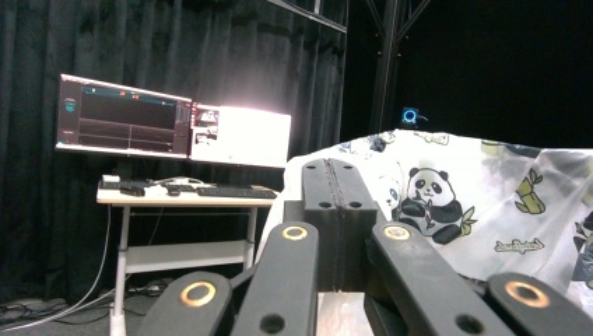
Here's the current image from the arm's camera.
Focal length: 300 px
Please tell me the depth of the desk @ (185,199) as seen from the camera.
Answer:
In camera coordinates, the desk @ (185,199) has a depth of 1.41 m.
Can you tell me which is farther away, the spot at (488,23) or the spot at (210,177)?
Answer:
Between the spot at (488,23) and the spot at (210,177), the more distant from the lens is the spot at (210,177).
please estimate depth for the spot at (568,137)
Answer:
Seen from the camera, the spot at (568,137) lies at a depth of 0.94 m.
